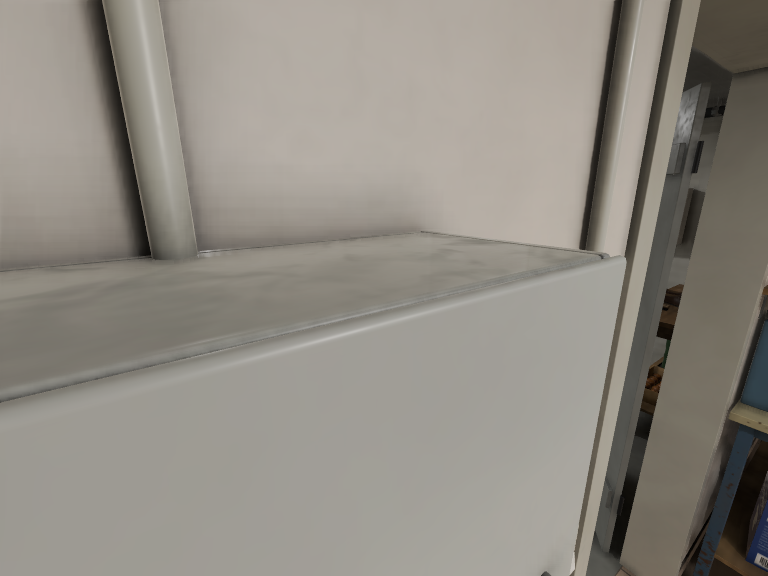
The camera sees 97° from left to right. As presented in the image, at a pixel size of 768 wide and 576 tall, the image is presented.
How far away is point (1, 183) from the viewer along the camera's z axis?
12.8cm

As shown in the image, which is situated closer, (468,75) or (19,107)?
(19,107)

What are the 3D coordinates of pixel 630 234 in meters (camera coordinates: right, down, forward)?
(0.325, -0.070, 0.451)

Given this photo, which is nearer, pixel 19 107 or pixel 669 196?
pixel 19 107

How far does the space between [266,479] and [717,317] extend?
1584 mm

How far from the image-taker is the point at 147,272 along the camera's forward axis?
0.403ft

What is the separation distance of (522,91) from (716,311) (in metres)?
1.359

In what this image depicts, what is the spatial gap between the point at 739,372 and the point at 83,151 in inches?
73.17

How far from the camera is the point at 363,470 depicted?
8.3cm

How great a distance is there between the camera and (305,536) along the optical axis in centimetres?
7.7

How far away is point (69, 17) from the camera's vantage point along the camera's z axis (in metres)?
0.129

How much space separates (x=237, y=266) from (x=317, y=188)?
0.085 meters

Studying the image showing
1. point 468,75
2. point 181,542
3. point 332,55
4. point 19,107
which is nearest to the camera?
point 181,542

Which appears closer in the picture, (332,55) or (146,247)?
(146,247)

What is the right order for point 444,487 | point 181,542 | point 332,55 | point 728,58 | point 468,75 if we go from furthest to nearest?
point 728,58 > point 468,75 > point 332,55 > point 444,487 > point 181,542

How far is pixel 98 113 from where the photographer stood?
5.47 inches

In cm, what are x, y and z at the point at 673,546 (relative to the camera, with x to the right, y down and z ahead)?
(116.4, 103.9, 137.5)

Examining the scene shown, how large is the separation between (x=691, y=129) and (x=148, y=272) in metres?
1.569

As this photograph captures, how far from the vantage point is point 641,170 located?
0.430 meters

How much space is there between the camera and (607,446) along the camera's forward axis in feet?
1.816

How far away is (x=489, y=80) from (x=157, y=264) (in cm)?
25.3

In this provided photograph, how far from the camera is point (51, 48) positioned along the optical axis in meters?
0.128

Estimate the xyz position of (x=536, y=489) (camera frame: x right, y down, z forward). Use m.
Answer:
(0.064, 0.084, 0.143)
